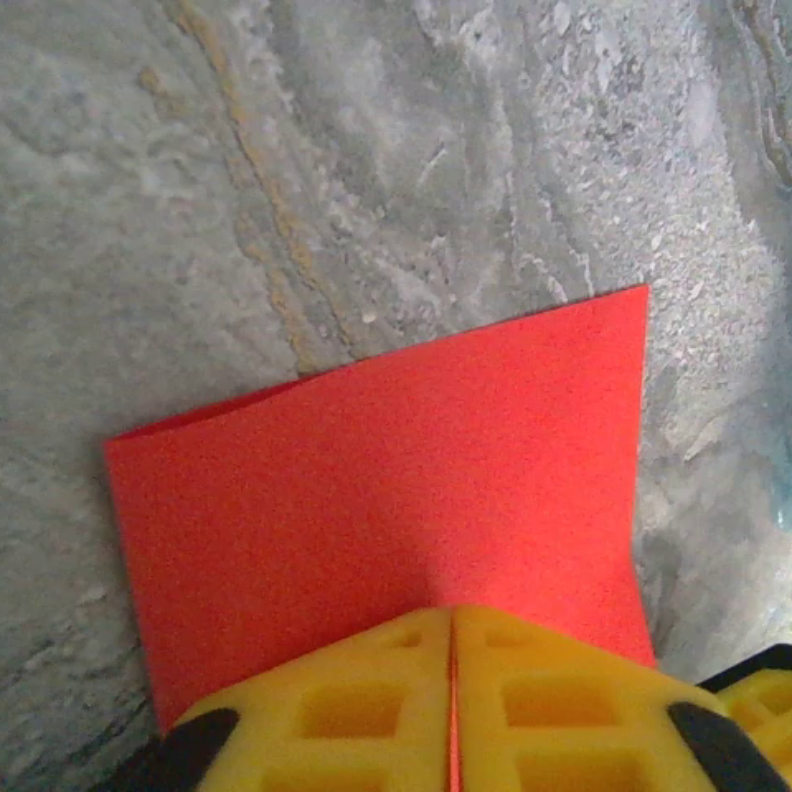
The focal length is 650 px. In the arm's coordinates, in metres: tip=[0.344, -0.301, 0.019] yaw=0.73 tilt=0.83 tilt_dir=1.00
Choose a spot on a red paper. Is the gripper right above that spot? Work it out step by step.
Red paper: pixel (451, 471)
Where the gripper would land: (432, 631)
Offset right in the image ≈ 0.003 m
Offset up in the image ≈ 0.024 m
Image right, in the arm's axes = (cos(yaw), sin(yaw)) = (cos(0.73), sin(0.73)) = (0.745, 0.667)
Image up, in the arm's axes = (-sin(yaw), cos(yaw)) = (-0.667, 0.745)
Move = offset right * image right + offset up * image up = 0.003 * (0.745, 0.667) + 0.024 * (-0.667, 0.745) = (-0.014, 0.020) m
Goal = tip + move = (0.344, -0.301) + (-0.014, 0.020) = (0.330, -0.281) m
Length of the move = sqrt((-0.014)^2 + 0.020^2) = 0.024 m
Lined up (within 0.02 m)? 0.024 >= 0.02, so no
